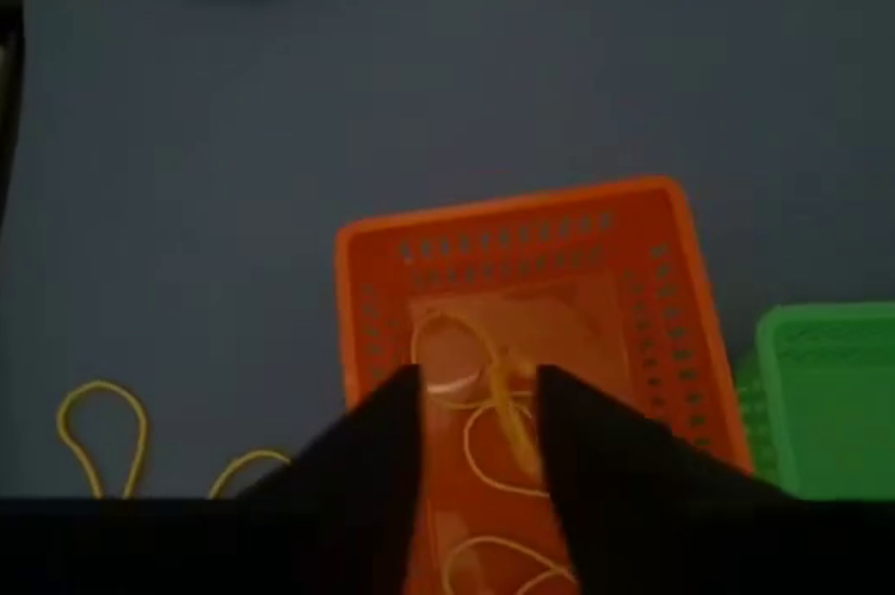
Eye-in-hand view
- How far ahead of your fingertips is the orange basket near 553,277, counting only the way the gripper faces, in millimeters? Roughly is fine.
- approx. 114 mm
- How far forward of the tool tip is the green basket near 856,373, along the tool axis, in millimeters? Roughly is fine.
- approx. 82 mm
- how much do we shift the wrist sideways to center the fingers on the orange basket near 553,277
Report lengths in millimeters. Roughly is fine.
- right 38 mm
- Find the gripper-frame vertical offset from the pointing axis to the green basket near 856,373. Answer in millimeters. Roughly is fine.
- down 42 mm
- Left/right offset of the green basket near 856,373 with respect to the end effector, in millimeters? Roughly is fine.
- right 145 mm
